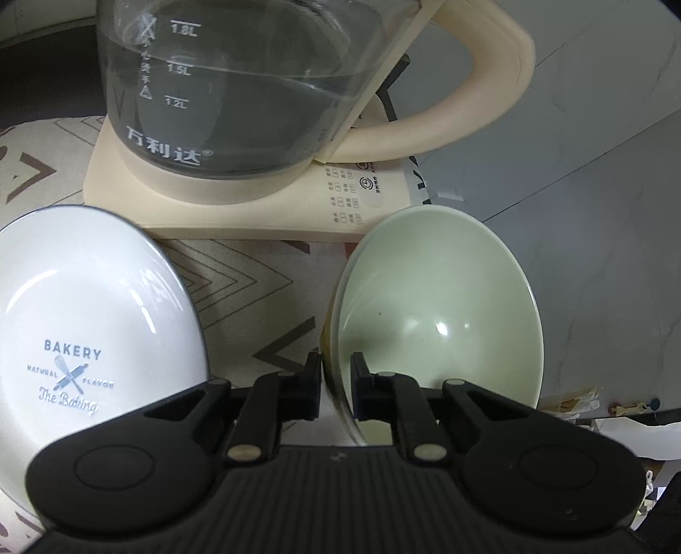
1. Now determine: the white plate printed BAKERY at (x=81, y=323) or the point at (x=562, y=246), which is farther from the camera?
the point at (x=562, y=246)
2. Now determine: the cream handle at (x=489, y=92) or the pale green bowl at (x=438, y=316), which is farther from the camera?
the pale green bowl
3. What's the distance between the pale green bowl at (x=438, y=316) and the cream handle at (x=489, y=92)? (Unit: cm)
14.8 centimetres
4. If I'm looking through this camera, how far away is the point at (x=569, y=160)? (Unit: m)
0.524 metres
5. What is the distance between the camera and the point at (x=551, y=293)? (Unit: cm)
66.4 centimetres
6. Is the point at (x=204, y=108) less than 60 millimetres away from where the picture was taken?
no
